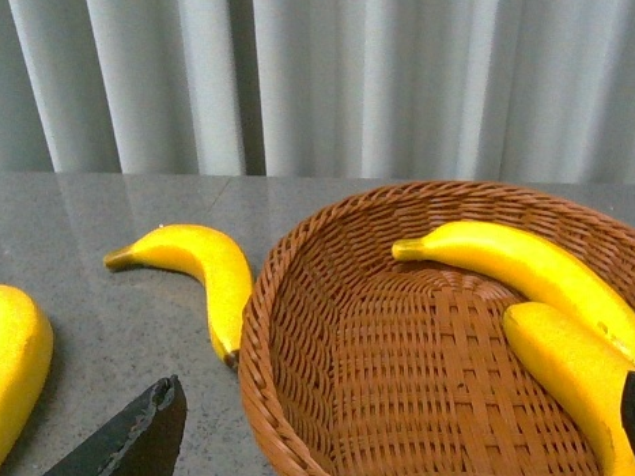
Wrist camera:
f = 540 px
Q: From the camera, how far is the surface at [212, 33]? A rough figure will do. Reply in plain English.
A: About 59 centimeters.
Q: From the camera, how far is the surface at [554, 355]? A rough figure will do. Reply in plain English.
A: About 28 centimeters.
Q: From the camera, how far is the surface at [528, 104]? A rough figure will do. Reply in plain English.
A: About 62 centimeters.
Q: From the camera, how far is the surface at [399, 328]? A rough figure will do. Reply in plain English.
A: About 36 centimeters.
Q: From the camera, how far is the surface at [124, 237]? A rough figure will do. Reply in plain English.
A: About 51 centimeters.
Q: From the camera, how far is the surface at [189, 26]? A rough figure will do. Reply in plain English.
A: About 60 centimeters.
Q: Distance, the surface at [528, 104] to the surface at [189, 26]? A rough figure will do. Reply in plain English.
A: ~39 centimeters
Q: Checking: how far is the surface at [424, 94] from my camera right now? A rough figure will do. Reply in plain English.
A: Looks like 63 centimeters.
